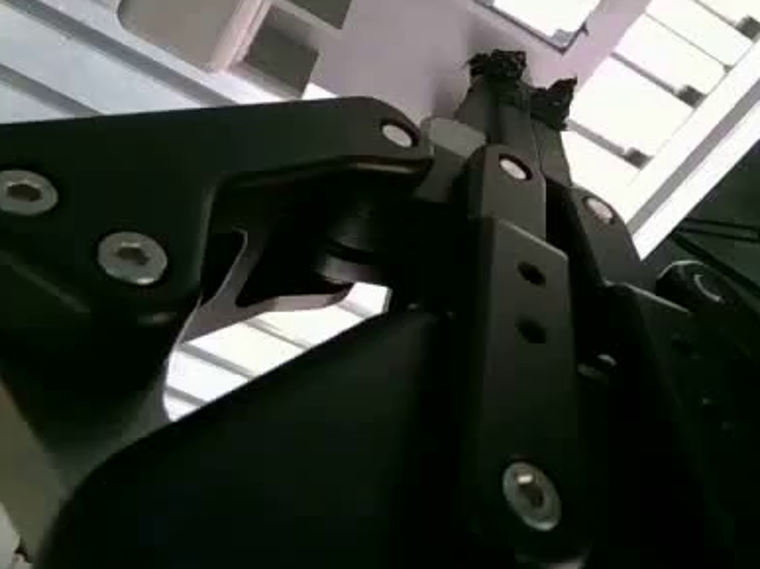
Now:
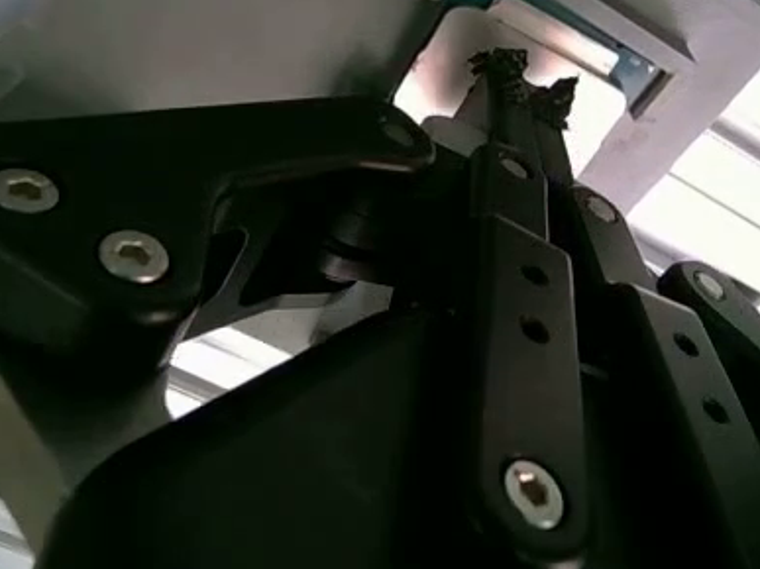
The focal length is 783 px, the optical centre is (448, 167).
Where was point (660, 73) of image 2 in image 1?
out of view
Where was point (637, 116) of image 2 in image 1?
out of view
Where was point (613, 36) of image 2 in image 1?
out of view
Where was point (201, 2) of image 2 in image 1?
out of view
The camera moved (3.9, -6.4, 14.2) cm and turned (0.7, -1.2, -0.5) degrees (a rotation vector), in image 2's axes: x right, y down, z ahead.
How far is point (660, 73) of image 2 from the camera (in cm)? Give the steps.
In image 1: out of view, so can't triangulate
Depth by eye ≈ 16.4 cm
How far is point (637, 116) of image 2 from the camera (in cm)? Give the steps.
In image 1: out of view, so can't triangulate
Depth by eye ≈ 16.7 cm
